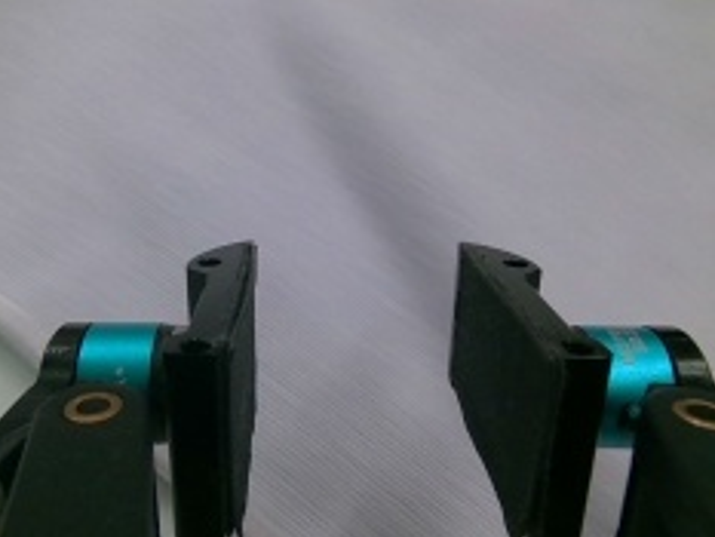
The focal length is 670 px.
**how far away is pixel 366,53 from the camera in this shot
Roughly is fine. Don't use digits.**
Nine inches.

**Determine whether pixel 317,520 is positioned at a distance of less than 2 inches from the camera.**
Nope.

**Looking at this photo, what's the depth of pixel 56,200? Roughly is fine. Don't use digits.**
Seven inches.

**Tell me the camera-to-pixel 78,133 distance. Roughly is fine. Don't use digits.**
Seven inches.

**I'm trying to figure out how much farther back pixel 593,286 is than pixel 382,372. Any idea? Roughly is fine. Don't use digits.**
One inch.

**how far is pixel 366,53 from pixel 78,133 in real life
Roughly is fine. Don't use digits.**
Four inches.

